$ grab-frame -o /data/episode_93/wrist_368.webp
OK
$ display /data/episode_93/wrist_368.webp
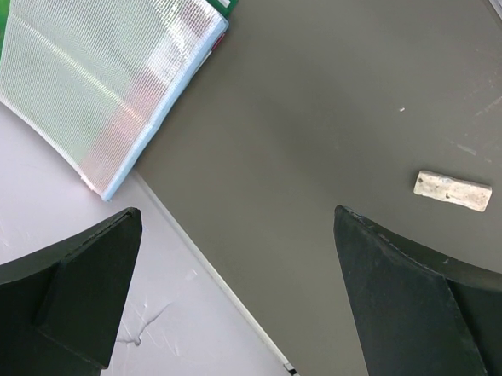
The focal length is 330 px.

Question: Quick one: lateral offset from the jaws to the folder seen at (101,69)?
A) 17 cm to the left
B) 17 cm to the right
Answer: A) 17 cm to the left

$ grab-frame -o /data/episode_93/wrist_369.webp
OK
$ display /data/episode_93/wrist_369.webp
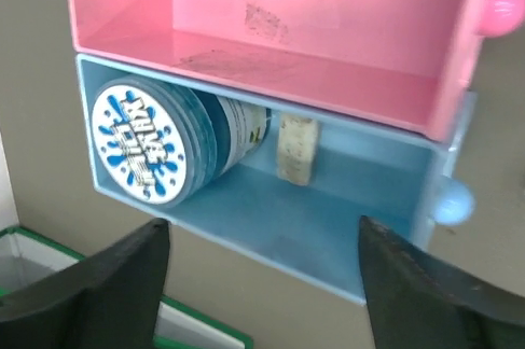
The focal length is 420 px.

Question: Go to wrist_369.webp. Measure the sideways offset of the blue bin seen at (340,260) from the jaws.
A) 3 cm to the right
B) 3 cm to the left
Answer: A) 3 cm to the right

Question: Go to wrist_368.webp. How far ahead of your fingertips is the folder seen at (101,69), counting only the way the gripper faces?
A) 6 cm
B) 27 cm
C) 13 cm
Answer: B) 27 cm

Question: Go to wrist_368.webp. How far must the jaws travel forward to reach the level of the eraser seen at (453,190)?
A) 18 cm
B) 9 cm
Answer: B) 9 cm

